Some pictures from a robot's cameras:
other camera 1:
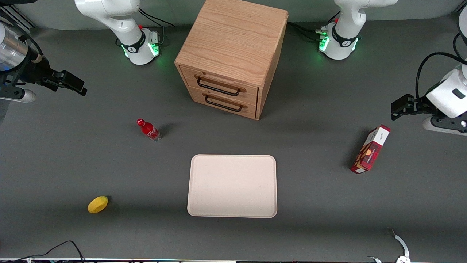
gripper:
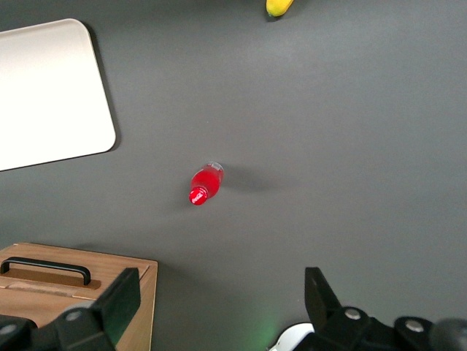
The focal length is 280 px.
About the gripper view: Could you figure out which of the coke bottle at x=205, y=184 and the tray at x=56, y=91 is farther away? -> tray
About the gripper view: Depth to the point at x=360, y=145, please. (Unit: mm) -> 595
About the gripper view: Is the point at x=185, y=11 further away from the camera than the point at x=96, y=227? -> No.
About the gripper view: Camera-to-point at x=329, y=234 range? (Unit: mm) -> 638
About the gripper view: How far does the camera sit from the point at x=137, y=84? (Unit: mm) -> 578
